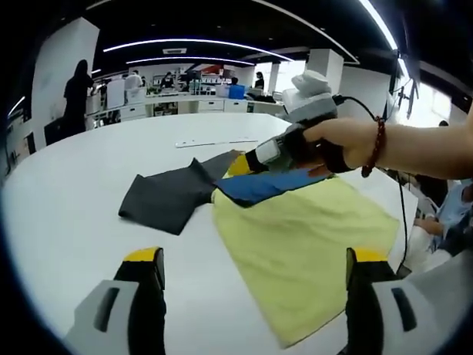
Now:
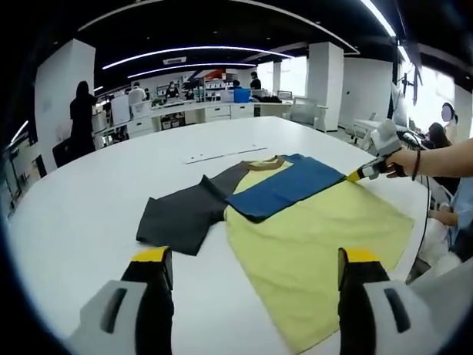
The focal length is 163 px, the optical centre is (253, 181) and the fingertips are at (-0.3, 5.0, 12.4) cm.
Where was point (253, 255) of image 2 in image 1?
[239, 239]
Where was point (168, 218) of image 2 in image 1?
[154, 196]
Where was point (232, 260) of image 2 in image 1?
[217, 242]
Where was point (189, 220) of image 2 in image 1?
[176, 199]
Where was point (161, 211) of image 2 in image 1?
[148, 188]
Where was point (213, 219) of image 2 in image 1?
[200, 201]
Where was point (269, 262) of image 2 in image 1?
[256, 246]
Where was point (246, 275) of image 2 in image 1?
[231, 258]
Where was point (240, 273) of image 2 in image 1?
[226, 256]
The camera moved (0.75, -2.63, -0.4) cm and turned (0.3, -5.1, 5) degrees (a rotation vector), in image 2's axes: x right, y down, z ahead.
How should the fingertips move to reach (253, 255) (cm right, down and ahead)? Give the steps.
Same point in image 1: (239, 239)
Lens distortion: too large to triangulate
Estimated depth: about 21.9 cm
Right of the camera: about 0.0 cm
Down from the camera: about 10.7 cm
Offset = (right, down, depth) - fingertips = (0.0, 10.7, 21.9) - (-0.3, 5.0, 12.4) = (0.3, 5.7, 9.5) cm
If I closed now, would that point be between the fingertips? no
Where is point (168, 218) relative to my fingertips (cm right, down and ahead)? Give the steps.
Same point in image 1: (154, 196)
Lens distortion: too large to triangulate
Estimated depth: about 26.4 cm
Right of the camera: about -15.5 cm
Down from the camera: about 6.8 cm
Offset = (right, down, depth) - fingertips = (-15.5, 6.8, 26.4) - (-0.3, 5.0, 12.4) = (-15.2, 1.8, 14.0) cm
If I closed now, would that point be between the fingertips? no
